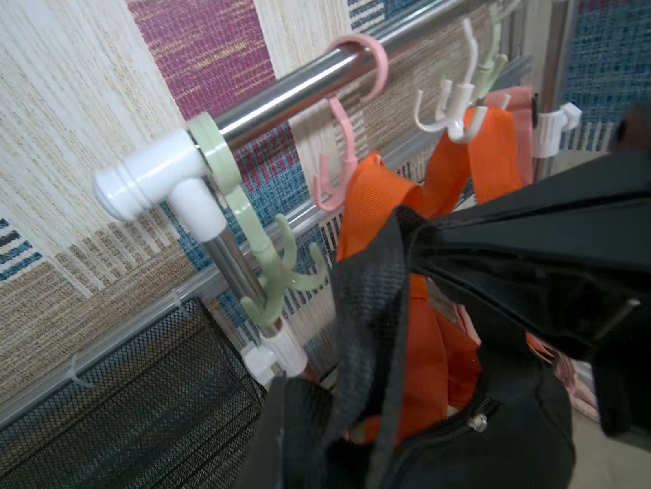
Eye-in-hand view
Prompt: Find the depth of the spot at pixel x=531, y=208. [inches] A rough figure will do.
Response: 4 in.

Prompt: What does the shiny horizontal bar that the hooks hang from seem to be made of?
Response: Metal

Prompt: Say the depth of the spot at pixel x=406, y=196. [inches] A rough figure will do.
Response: 8 in.

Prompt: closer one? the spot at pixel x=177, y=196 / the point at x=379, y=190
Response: The spot at pixel x=177, y=196.

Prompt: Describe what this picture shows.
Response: A black gripper is close to bags with orange and black straps, near a metal rack with pastel and white hooks in front of a patterned wall.

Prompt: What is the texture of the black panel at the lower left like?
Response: A fine mesh

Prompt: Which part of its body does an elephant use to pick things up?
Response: Its trunk

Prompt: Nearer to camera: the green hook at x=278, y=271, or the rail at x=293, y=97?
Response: The rail.

